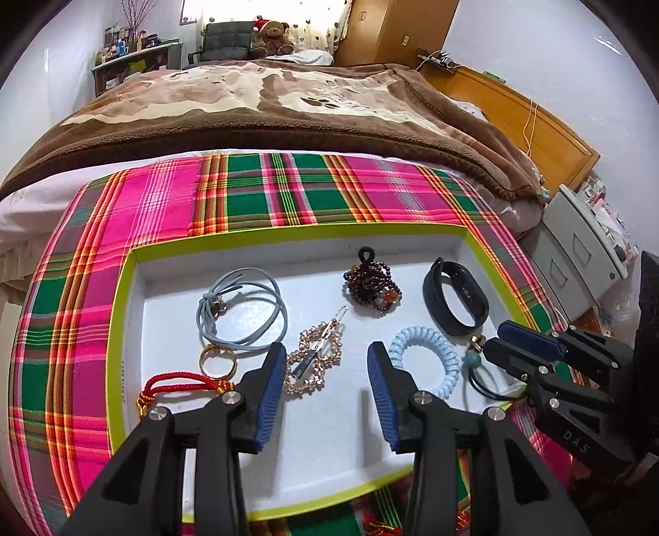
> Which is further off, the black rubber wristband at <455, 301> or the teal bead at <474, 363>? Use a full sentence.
Between the black rubber wristband at <455, 301> and the teal bead at <474, 363>, the more distant from the lens is the black rubber wristband.
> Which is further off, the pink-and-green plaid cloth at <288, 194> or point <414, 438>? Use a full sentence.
Between the pink-and-green plaid cloth at <288, 194> and point <414, 438>, the more distant from the lens is the pink-and-green plaid cloth at <288, 194>.
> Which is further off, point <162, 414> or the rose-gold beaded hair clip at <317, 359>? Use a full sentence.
Between point <162, 414> and the rose-gold beaded hair clip at <317, 359>, the more distant from the lens is the rose-gold beaded hair clip at <317, 359>.
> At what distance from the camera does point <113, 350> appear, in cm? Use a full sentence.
Seen from the camera, point <113, 350> lies at a depth of 9.2 cm.
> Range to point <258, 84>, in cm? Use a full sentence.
From the viewpoint of this photo, point <258, 84> is 69.3 cm away.
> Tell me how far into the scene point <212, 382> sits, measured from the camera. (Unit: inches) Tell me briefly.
The distance from the camera to point <212, 382> is 4.6 in.
